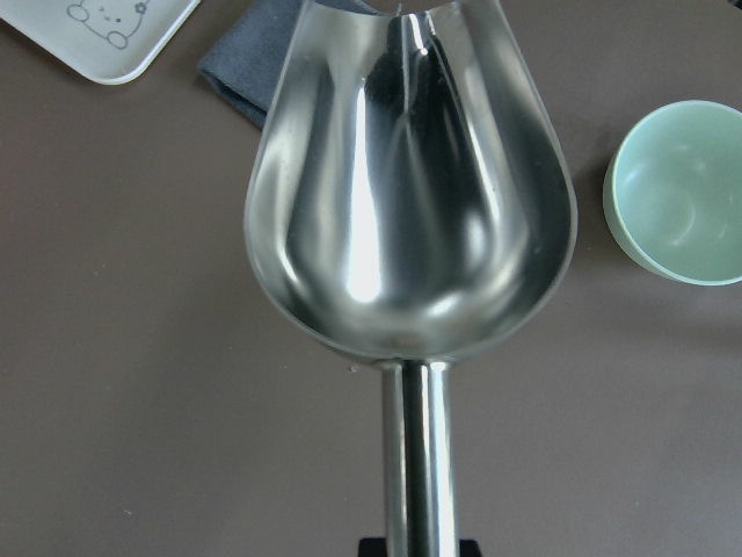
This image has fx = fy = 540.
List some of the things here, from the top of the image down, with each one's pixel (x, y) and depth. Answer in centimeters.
1. white tray: [111, 42]; 43.7 cm
2. dark gray cloth: [245, 65]; 42.6 cm
3. light green cup: [673, 195]; 42.4 cm

